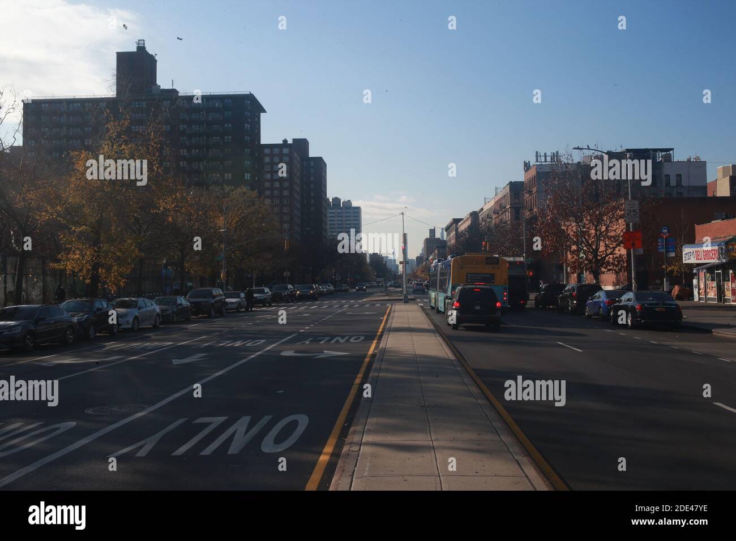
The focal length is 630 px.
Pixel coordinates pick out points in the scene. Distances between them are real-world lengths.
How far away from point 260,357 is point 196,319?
72.0 ft

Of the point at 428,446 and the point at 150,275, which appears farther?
the point at 150,275

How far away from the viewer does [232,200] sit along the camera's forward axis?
63.8 meters

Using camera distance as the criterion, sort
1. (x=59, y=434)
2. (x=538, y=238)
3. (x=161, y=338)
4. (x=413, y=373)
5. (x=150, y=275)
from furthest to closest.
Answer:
(x=150, y=275) → (x=538, y=238) → (x=161, y=338) → (x=413, y=373) → (x=59, y=434)

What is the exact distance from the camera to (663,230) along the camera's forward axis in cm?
5519

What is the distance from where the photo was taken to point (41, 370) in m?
15.2

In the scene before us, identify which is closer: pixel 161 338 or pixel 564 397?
pixel 564 397

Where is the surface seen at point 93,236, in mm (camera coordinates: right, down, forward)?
(-14563, -1815, 33156)

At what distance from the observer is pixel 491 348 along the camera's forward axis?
18.7 m

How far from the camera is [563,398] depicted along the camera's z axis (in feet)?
34.9

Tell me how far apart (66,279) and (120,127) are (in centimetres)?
1173

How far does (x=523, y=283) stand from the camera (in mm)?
42969

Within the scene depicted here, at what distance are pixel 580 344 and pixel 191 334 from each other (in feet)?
49.0

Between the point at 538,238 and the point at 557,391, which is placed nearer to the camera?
the point at 557,391

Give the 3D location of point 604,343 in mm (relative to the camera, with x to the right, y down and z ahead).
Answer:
(7590, 2349, 20047)

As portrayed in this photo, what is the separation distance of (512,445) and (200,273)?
54.5m

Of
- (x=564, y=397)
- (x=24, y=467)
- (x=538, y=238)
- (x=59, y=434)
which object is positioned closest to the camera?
(x=24, y=467)

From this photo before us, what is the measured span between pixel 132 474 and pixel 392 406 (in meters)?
4.20

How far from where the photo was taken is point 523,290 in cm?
4262

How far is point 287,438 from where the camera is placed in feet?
26.3

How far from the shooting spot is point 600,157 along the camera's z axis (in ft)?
185

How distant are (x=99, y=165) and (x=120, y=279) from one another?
6.12 metres

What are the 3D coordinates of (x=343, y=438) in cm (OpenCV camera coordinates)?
(-31, 214, 795)
